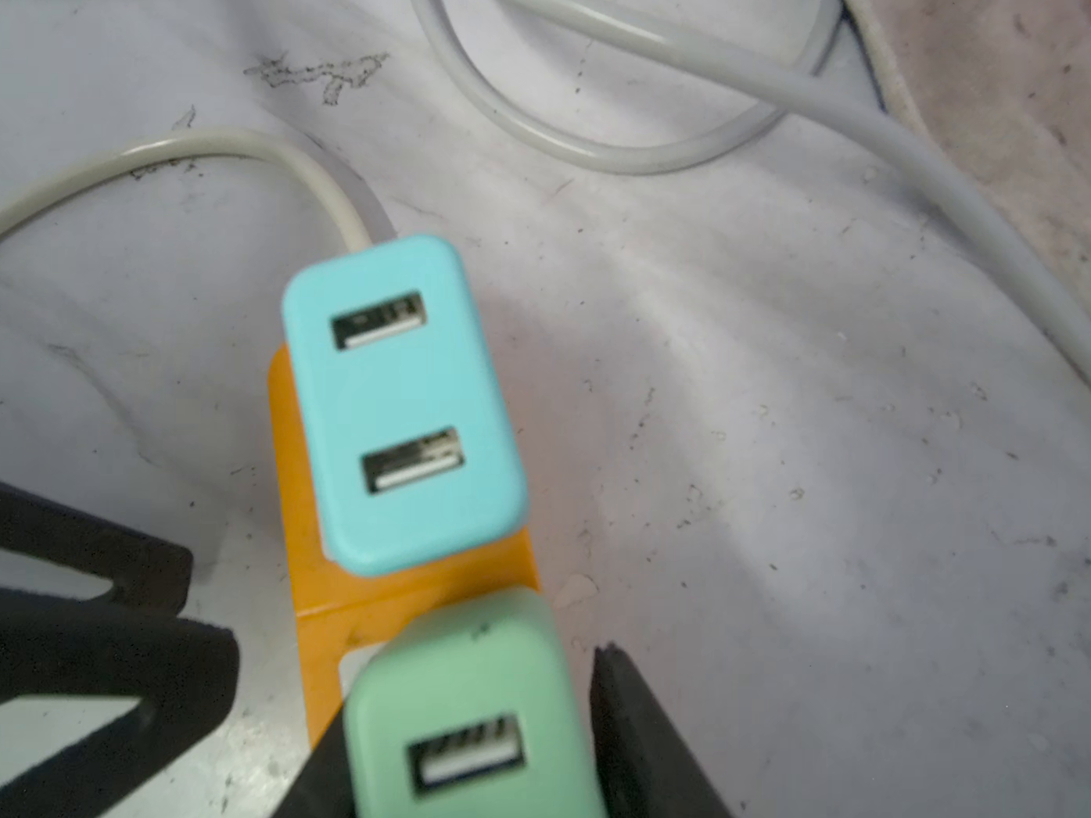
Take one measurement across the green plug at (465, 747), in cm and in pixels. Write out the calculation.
Physical size ~ 2.5 cm
Opposite edges: (351, 775), (580, 720)
Size in the image = sqrt((580 - 351)**2 + (775 - 720)**2) = 236 px
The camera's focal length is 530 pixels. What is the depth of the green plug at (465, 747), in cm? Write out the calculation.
Depth = focal length * physical size / size in the image = 530 * 2.5 / 236 = 5.6 cm
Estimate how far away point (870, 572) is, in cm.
13.0
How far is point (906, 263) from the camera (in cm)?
15.0
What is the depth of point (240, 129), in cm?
16.9
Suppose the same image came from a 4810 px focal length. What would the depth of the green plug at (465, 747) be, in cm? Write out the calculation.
Depth = focal length * physical size / size in the image = 4810 * 2.5 / 236 = 51.0 cm
